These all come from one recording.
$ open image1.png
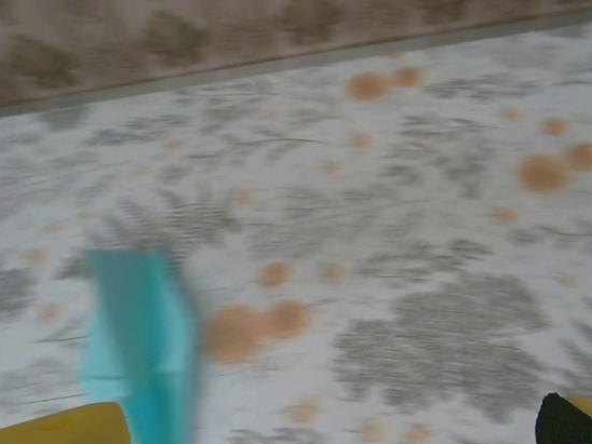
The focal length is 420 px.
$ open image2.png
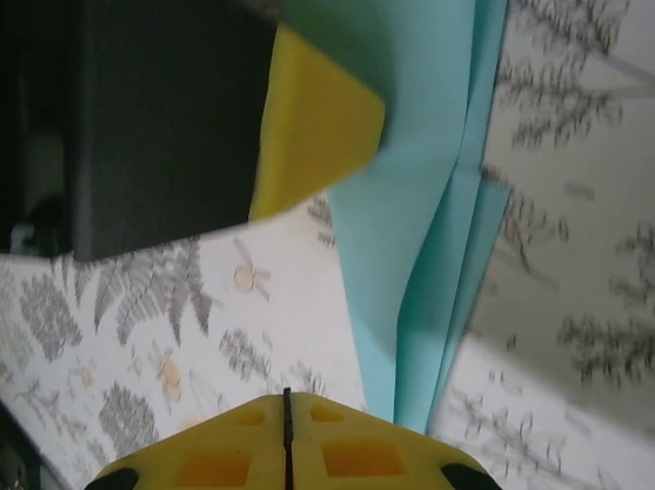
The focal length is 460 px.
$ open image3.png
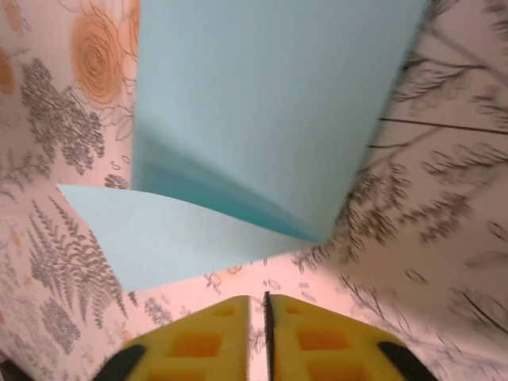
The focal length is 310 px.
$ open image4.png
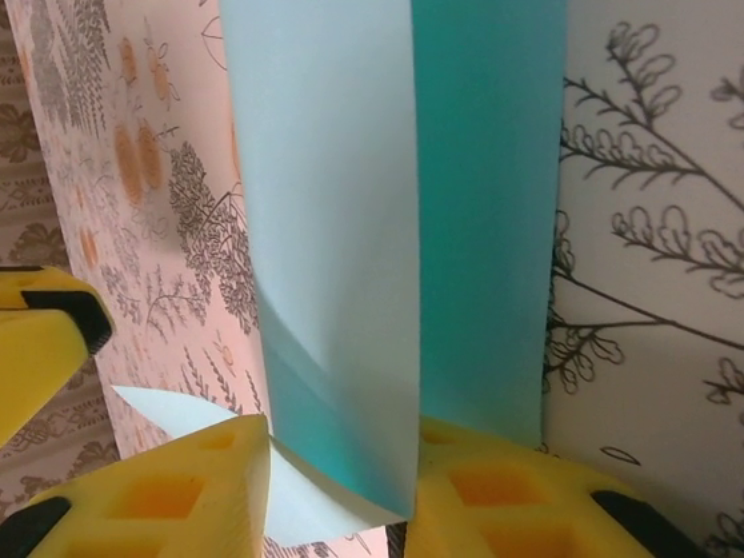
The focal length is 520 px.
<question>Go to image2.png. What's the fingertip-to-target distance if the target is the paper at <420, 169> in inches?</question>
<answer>2.4 inches</answer>
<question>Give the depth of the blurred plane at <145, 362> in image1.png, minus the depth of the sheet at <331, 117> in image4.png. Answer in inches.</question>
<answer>9.2 inches</answer>
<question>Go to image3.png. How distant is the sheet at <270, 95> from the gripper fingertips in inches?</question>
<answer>2.6 inches</answer>
